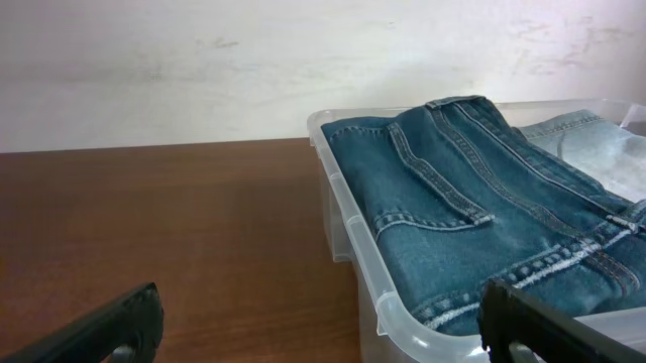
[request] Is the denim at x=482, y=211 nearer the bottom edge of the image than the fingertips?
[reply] No.
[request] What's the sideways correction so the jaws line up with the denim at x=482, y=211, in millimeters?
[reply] 104 mm right.
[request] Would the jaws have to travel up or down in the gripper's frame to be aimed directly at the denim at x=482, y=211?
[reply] Down.
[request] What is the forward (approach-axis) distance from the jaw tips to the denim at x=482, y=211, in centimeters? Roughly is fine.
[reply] Roughly 11 cm.
